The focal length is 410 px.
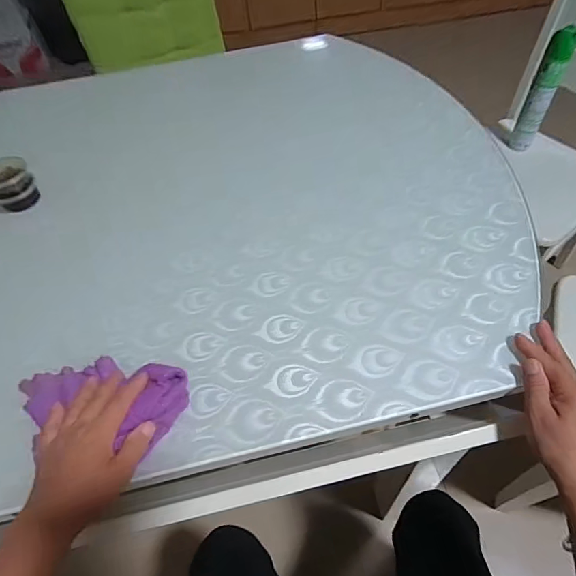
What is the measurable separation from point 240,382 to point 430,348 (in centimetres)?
21.1

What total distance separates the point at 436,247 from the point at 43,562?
20.21 inches

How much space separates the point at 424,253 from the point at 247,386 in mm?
278

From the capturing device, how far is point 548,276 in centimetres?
143.4

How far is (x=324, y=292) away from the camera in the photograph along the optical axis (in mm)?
505

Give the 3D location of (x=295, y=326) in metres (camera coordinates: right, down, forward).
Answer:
(0.010, 0.047, 0.479)

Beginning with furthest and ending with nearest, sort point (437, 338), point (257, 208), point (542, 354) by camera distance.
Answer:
point (257, 208)
point (437, 338)
point (542, 354)

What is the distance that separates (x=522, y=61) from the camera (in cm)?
118.2

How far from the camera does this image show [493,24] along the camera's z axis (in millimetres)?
1144

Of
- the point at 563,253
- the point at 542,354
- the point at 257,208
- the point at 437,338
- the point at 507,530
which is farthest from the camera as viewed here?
the point at 563,253

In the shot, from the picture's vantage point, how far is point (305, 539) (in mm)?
976

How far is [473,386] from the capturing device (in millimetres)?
407

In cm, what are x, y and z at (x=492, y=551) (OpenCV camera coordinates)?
(51.1, 65.9, 93.1)

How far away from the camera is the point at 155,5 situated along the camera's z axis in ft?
4.39

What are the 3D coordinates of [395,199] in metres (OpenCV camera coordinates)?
(0.155, -0.122, 0.598)

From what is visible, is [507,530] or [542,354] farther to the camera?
[507,530]

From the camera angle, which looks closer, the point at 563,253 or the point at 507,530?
the point at 507,530

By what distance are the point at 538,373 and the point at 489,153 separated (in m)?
0.38

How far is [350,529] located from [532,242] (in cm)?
82.3

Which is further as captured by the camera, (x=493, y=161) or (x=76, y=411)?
(x=493, y=161)

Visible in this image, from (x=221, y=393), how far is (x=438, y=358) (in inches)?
9.31

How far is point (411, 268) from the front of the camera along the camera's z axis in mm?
512

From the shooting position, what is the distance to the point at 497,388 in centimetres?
40.2
